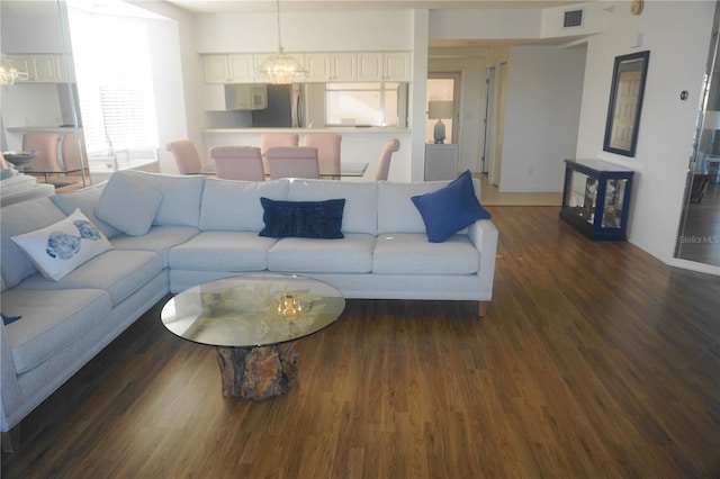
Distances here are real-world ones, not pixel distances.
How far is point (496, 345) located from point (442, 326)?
1.32ft

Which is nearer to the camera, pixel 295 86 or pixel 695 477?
pixel 695 477

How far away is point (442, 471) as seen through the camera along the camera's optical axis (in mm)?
2021

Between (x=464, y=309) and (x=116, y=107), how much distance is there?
16.6 ft

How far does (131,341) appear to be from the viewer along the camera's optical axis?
313cm

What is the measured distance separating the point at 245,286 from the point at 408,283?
3.68ft

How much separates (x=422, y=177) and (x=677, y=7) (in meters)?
3.48

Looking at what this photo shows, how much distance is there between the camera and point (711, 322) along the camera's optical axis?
3361mm

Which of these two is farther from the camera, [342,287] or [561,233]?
[561,233]

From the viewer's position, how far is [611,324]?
11.0 ft

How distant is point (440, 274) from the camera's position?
3.34 meters

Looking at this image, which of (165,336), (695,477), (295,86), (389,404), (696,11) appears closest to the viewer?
(695,477)

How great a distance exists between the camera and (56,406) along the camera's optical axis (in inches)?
96.3

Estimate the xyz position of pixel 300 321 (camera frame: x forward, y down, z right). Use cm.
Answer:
(243, 40, -29)

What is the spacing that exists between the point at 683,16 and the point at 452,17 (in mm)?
2979

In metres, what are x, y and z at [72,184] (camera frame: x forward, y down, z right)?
(4.37, -0.49, -2.56)

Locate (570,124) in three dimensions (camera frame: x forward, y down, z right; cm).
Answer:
(782, -184, 336)

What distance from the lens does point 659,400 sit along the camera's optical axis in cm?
249

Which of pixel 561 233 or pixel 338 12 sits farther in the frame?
pixel 338 12

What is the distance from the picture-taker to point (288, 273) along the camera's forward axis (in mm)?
3398

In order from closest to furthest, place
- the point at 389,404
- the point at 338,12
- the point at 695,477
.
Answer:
the point at 695,477 < the point at 389,404 < the point at 338,12

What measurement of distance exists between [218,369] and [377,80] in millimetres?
5285

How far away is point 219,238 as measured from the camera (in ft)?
12.1
